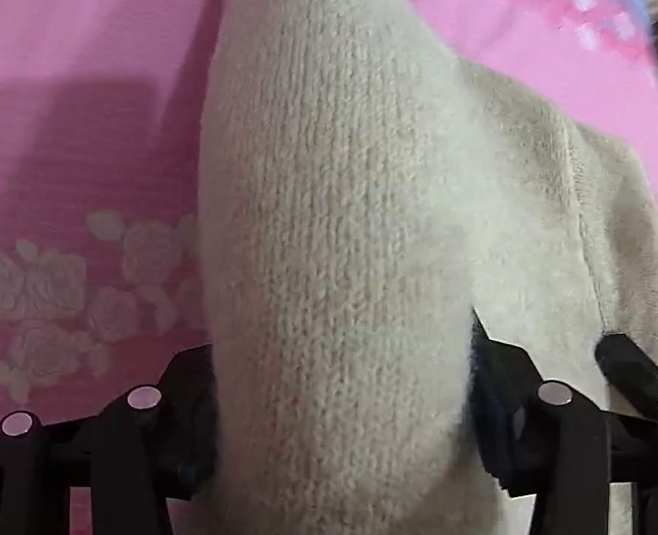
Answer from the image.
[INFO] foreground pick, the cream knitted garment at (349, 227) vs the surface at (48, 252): cream knitted garment at (349, 227)
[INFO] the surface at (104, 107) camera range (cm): 17
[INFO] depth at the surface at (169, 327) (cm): 18
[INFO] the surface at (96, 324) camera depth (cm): 16
